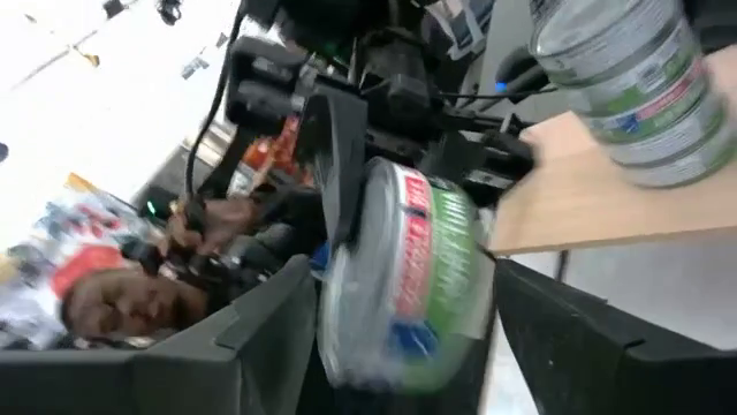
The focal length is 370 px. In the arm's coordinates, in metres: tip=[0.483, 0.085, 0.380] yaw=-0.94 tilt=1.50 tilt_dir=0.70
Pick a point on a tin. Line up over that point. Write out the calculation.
Tin: at (402, 271)
Where the gripper would land: below the image
Error right in the image ≈ -0.011 m
Error up in the image ≈ 0.022 m
Image right, in the arm's axes = (cos(yaw), sin(yaw)) = (cos(-0.94), sin(-0.94)) = (0.590, -0.808)
Image up, in the arm's axes = (-sin(yaw), cos(yaw)) = (0.808, 0.590)
Move = error right × image right + error up × image up = -0.011 × (0.590, -0.808) + 0.022 × (0.808, 0.590) = (0.011, 0.022) m
Target = tip + move = (0.483, 0.085) + (0.011, 0.022) = (0.494, 0.107) m
Length of the move = √(0.011² + 0.022²) = 0.025 m
Lined up before moving (within 0.02 m)? 0.025 ≥ 0.02, so no
